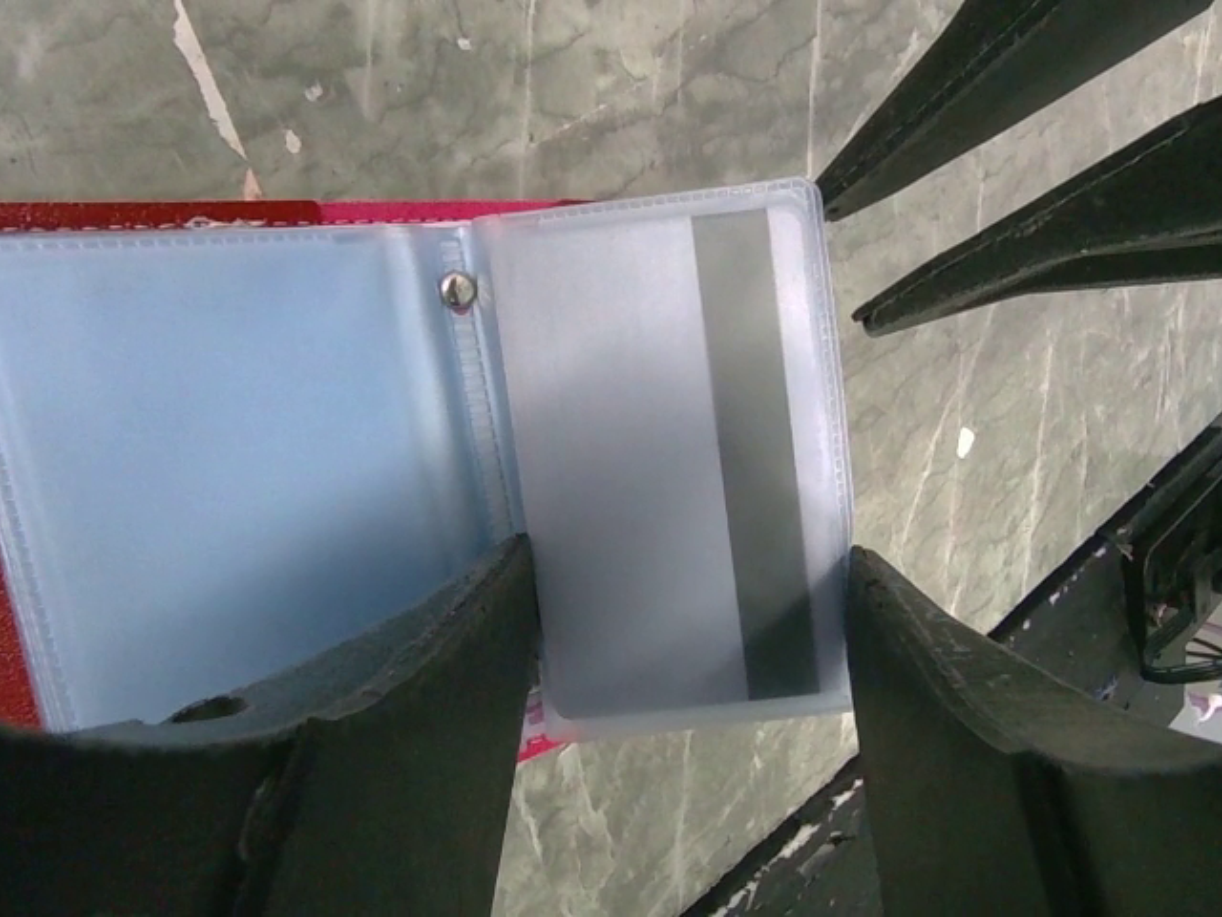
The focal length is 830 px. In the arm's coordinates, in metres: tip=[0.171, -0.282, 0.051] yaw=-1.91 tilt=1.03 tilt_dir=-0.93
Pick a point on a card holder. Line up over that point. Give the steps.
Card holder: pixel (270, 434)
Where the gripper would land: (697, 560)
Error right in the image ≈ -0.062 m
Error up in the image ≈ 0.024 m
Image right, in the arm's axes = (cos(yaw), sin(yaw)) = (cos(-1.91), sin(-1.91)) = (-0.333, -0.943)
Image up, in the arm's axes = (-sin(yaw), cos(yaw)) = (0.943, -0.333)
Move = error right · image right + error up · image up = -0.062 · (-0.333, -0.943) + 0.024 · (0.943, -0.333) = (0.043, 0.050) m
Target = tip + move = (0.171, -0.282) + (0.043, 0.050) = (0.214, -0.232) m
Distance to move = √(0.043² + 0.050²) = 0.066 m
Already lined up (within 0.02 m)? 0.066 ≥ 0.02, so no
